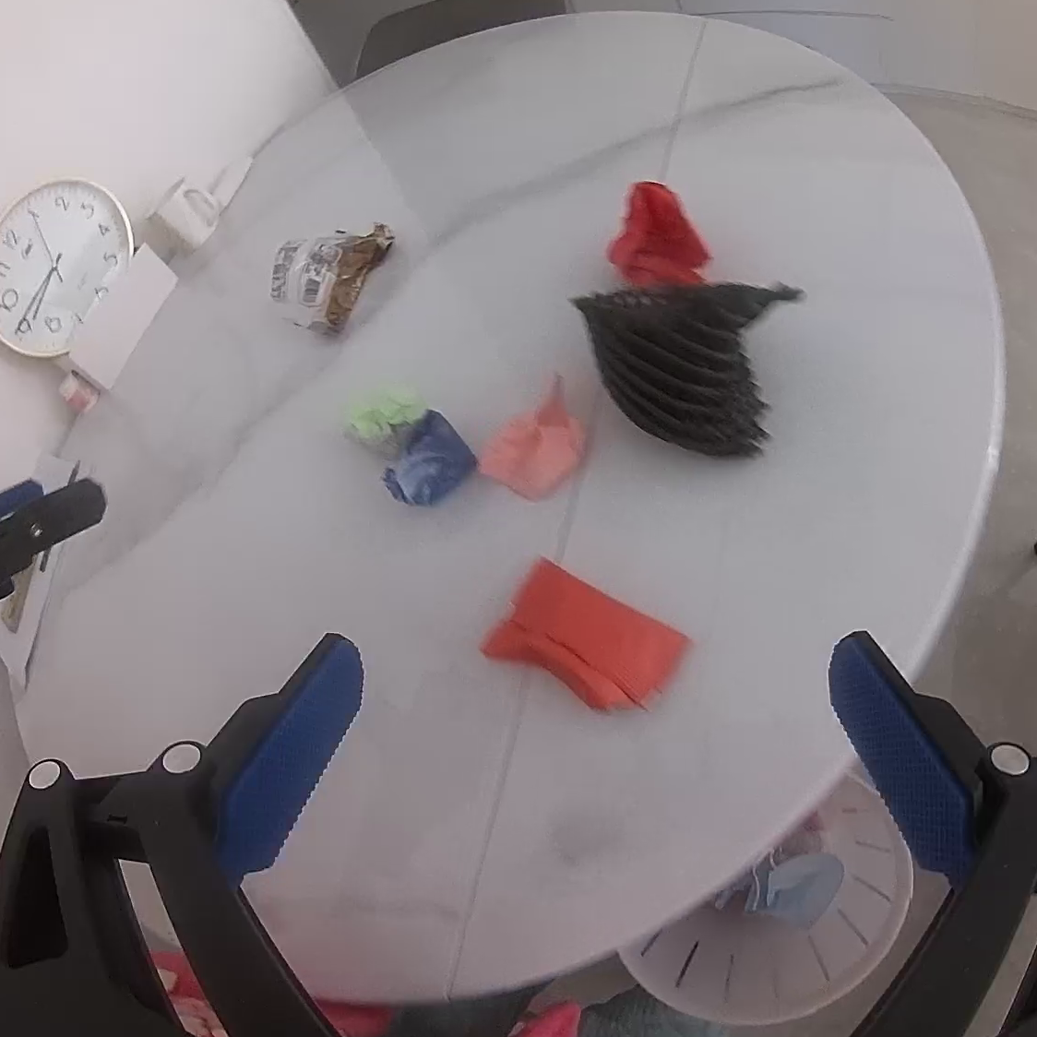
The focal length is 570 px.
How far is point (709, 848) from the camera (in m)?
0.200
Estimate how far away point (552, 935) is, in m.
0.195
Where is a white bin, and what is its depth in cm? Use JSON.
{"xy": [781, 915], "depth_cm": 40.7}
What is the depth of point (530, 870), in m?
0.212
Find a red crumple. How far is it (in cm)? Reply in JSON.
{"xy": [657, 237], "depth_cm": 31.5}
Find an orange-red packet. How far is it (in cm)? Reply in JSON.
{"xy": [588, 634], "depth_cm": 23.9}
